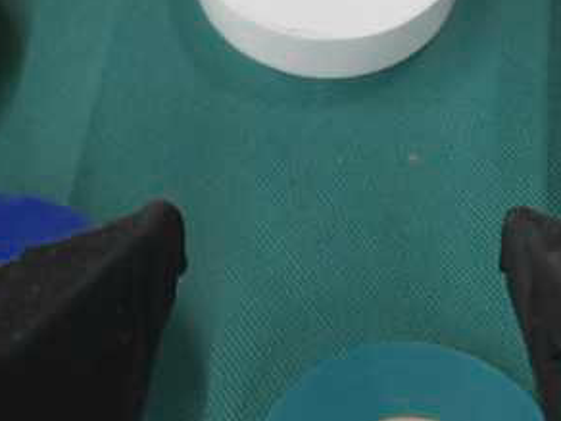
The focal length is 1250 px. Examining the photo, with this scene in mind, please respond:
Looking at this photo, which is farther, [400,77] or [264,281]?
[400,77]

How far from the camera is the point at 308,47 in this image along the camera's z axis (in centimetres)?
32.6

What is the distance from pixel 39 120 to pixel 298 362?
0.314ft

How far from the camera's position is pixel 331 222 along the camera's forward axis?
0.318m

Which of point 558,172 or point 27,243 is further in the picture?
point 558,172

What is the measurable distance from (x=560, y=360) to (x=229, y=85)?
21.6cm

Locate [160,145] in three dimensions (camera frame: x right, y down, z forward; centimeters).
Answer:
(-3.1, -1.7, 32.9)

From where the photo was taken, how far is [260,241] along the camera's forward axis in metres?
0.316

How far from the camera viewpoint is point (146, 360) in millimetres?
141

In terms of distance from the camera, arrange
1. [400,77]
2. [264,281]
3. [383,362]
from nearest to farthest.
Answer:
[383,362]
[264,281]
[400,77]

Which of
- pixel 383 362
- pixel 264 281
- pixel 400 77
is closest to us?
pixel 383 362

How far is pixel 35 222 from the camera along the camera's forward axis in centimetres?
29.8

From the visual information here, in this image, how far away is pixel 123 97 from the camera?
336mm

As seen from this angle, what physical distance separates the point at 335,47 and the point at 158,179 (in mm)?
57

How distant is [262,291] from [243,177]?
32 millimetres

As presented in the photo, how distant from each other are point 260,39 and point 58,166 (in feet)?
0.203

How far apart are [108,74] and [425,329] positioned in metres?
0.110

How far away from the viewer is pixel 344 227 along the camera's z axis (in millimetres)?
317

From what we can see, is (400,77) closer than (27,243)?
No

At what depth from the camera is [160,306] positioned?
0.144 metres

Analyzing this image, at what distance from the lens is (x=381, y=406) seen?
0.278m

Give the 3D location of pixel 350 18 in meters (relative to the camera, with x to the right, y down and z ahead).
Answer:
(0.018, -0.050, 0.324)

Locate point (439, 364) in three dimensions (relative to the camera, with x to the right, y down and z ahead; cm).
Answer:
(3.6, 3.5, 28.2)
